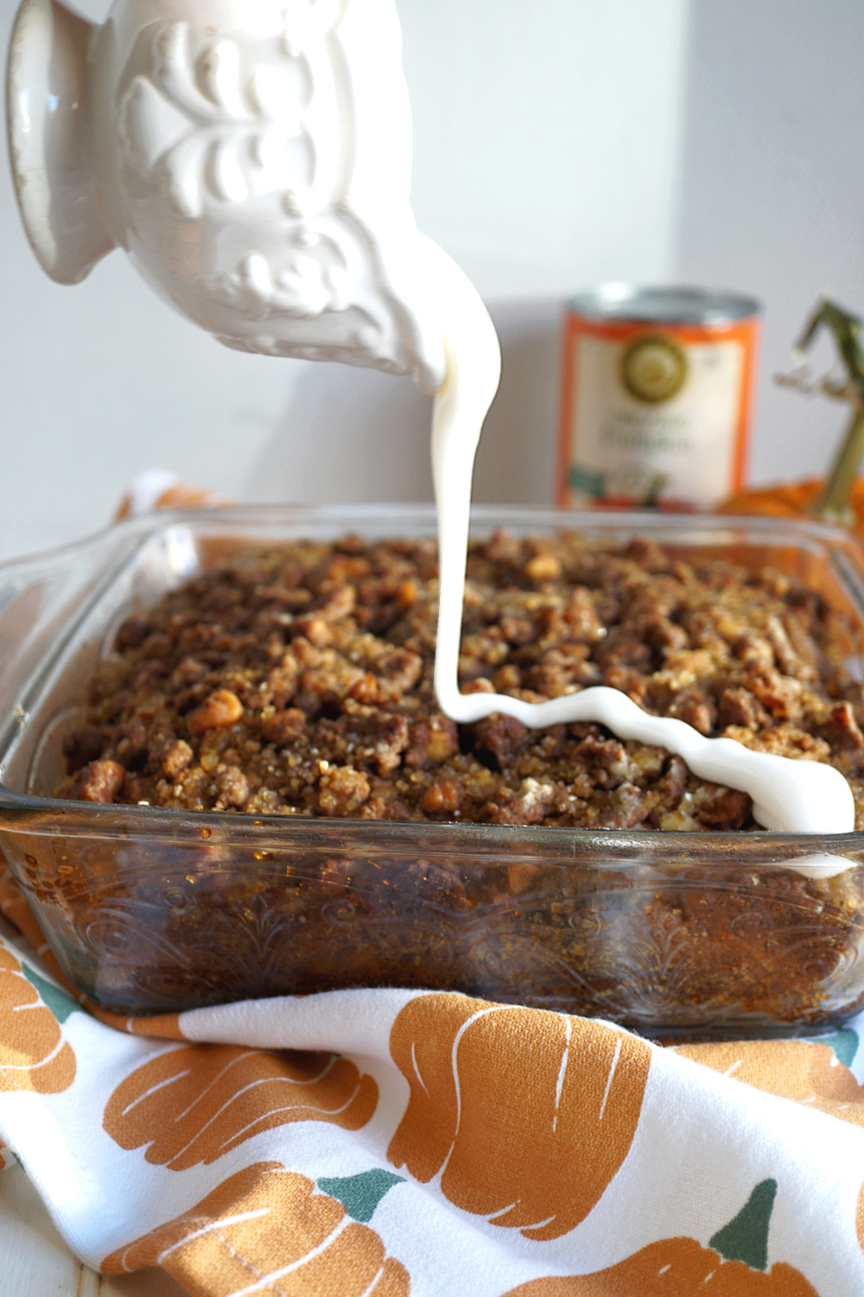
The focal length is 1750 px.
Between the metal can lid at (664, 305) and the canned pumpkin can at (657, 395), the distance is 0.045 m.
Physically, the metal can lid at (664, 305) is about 0.075 m in length.
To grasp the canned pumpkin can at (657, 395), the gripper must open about 0.076 m.
